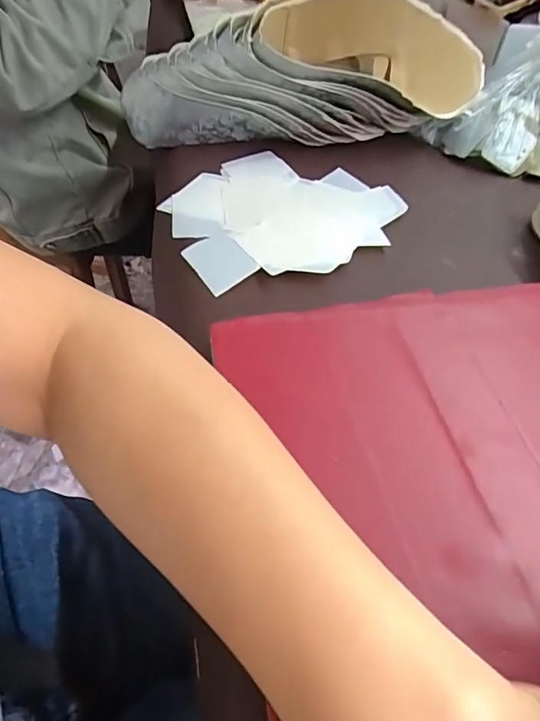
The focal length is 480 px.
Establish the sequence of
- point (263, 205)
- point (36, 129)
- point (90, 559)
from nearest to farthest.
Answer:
point (90, 559) → point (263, 205) → point (36, 129)

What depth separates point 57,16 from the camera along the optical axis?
57.1 centimetres

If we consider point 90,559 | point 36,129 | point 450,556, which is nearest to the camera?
point 450,556

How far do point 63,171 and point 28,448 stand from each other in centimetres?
67.4

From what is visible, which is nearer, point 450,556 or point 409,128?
point 450,556

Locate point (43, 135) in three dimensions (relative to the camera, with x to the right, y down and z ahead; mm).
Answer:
(-325, -323, 690)

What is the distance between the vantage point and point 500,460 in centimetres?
27.0

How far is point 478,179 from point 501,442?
1.154 feet

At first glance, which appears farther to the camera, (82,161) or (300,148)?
(82,161)

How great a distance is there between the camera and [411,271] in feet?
1.41

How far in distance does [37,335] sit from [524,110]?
52.6 cm

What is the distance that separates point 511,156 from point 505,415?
13.64 inches

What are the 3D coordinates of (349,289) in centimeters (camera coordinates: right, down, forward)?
(7.0, -6.2, 41.9)

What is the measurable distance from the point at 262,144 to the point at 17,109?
304 millimetres

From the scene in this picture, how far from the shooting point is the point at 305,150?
549 millimetres

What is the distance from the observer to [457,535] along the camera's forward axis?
239 millimetres

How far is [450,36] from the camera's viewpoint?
53.2cm

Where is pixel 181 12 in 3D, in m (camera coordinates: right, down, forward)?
(-0.171, -0.674, 0.933)

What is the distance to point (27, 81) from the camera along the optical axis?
1.904 feet

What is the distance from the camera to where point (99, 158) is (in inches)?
29.24

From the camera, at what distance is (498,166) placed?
0.52 meters

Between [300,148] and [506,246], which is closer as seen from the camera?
[506,246]

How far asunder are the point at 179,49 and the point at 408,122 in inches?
10.58
